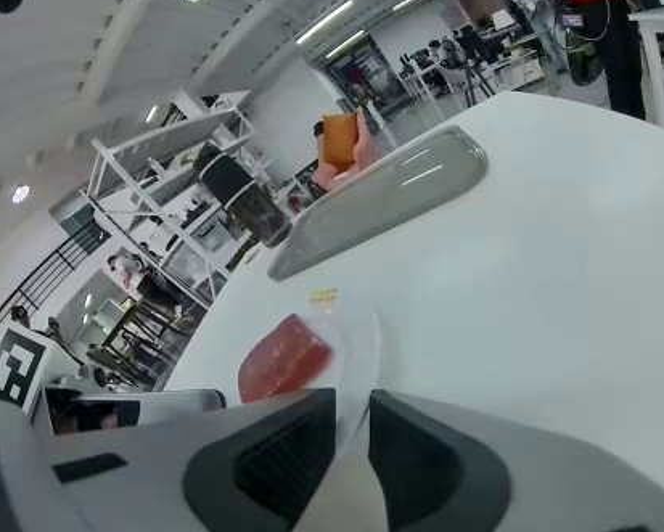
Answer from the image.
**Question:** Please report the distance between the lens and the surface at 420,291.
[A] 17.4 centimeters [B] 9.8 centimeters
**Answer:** A

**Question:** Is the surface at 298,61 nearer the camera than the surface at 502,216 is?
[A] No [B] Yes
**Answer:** A

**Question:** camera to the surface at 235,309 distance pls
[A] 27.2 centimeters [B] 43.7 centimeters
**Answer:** B

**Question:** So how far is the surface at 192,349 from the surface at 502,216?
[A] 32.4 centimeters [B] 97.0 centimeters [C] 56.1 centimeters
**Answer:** C

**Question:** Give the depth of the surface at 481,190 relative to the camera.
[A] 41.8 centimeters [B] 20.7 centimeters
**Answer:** B

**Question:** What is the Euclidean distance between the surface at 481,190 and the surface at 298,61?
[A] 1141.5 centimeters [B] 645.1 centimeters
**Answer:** B

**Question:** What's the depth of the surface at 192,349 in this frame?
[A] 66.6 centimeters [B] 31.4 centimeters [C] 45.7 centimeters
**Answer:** C

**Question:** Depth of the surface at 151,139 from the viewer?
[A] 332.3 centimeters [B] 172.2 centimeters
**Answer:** B

